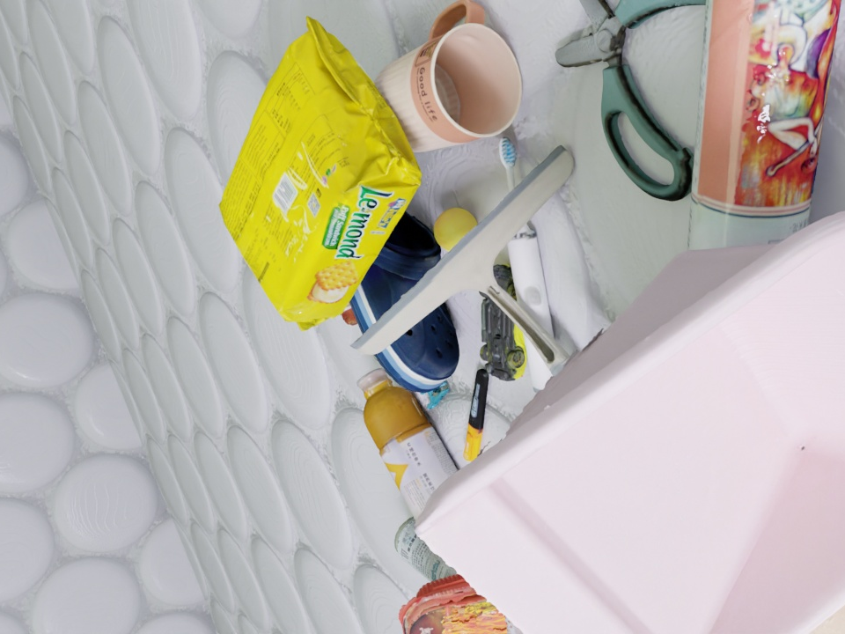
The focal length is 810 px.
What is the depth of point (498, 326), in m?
0.707
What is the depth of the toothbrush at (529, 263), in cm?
68.1
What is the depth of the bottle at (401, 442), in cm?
91.7
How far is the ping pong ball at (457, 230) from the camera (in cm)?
73.0
